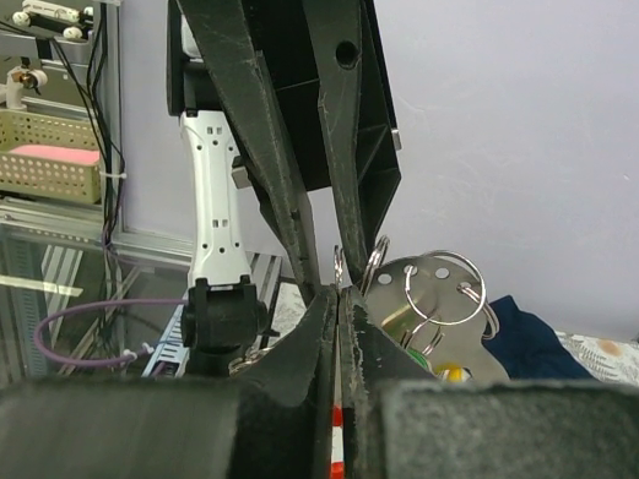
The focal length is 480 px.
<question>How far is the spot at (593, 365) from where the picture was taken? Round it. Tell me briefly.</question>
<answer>76 cm or so.</answer>
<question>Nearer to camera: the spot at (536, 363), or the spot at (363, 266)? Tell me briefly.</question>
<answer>The spot at (363, 266), by the look of it.</answer>
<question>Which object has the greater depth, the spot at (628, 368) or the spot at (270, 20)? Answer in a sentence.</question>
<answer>The spot at (628, 368) is more distant.</answer>
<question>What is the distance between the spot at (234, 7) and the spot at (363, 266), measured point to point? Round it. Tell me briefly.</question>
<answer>roughly 10 cm</answer>
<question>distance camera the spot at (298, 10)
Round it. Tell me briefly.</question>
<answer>Somewhere near 17 cm.</answer>
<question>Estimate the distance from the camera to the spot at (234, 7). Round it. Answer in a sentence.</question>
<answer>That's 16 cm.</answer>
